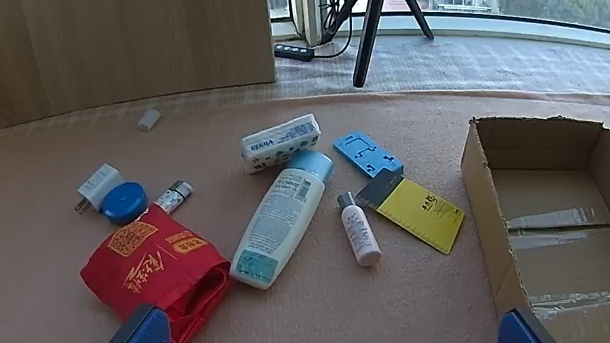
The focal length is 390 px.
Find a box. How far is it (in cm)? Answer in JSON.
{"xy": [582, 246], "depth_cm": 30.9}
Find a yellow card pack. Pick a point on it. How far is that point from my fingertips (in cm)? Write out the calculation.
Where the fingertips would meet: at (335, 303), depth ≈ 12.9 cm
Yellow card pack: at (402, 200), depth ≈ 35.6 cm
Ahead = object depth - fingertip depth = 35.6 - 12.9 = 22.7 cm
Right of the fingertips ≈ 6.3 cm
Down from the fingertips ≈ -3.2 cm
Total distance = √(ahead² + right² + down²) = √(22.7² + 6.3² + (-3.2)²) = 23.8 cm
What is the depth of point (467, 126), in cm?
43.4
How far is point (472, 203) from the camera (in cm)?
34.6
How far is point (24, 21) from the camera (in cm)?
41.0
